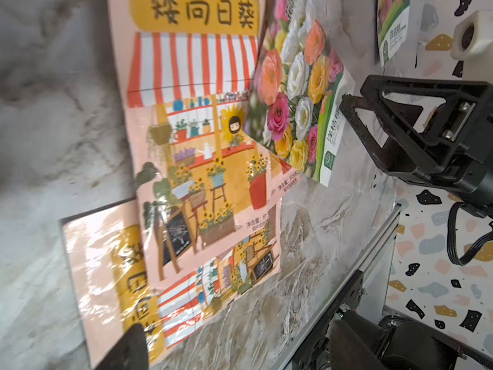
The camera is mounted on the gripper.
Operator: Which way and how far, horizontally and vertically, to line the fingers up with the mixed-flower packet at pixel 301,84? In inches, please. Number only. Count left and down as positive.
Robot: (-2.1, -1.5)
Operator: In the direction the fingers point, how far is the mixed-flower packet at pixel 301,84 ahead of the jaws? In inches, please. Number only.
Robot: 7.6
